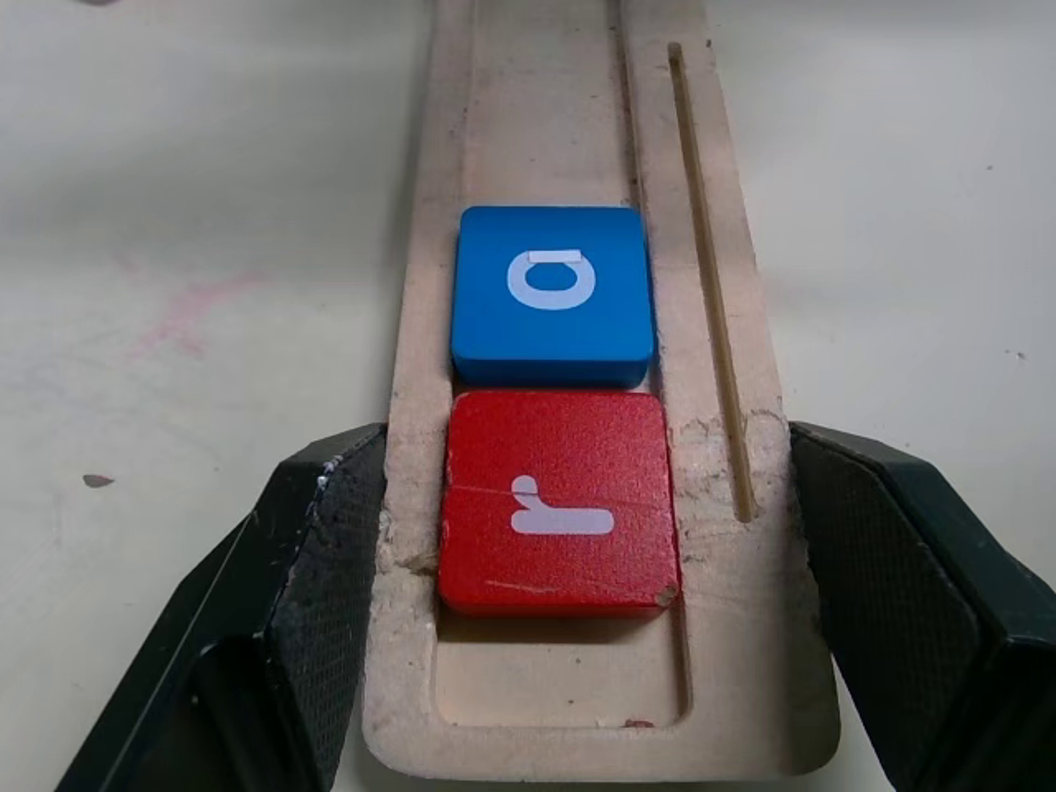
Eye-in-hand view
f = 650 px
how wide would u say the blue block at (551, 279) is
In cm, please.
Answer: 3 cm
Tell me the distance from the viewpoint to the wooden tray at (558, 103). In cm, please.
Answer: 13 cm
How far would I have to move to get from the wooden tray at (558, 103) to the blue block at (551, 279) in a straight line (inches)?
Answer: 2 in
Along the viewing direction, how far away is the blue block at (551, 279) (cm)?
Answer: 10 cm
